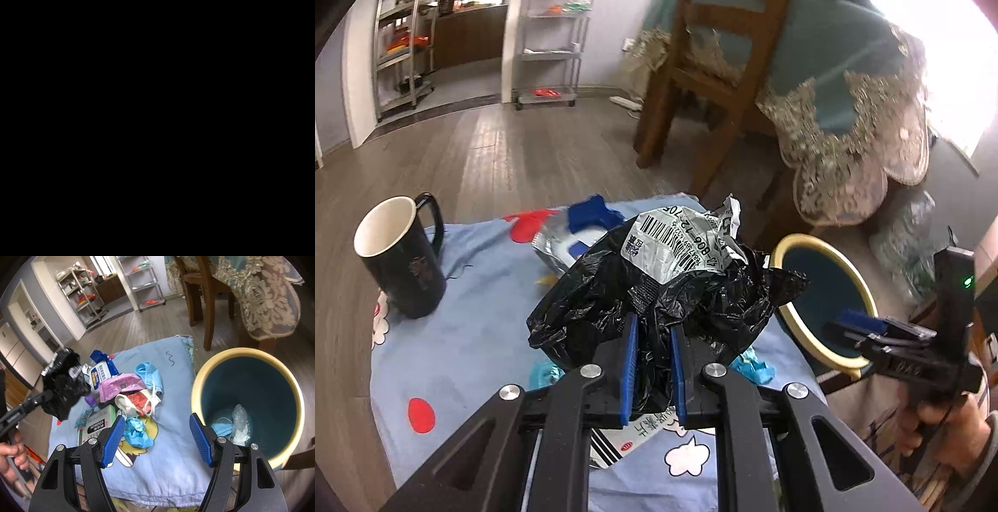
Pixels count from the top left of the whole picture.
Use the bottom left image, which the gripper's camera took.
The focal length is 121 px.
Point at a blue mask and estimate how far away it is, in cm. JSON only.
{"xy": [150, 373], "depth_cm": 25.4}
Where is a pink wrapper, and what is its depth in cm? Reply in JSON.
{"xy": [118, 386], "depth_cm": 25.2}
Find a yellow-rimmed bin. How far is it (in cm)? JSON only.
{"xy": [198, 382], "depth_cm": 21.5}
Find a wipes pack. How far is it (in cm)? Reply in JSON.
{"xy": [98, 373], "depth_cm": 28.5}
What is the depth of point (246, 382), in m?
0.27
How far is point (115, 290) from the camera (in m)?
2.40
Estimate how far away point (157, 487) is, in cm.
15.2
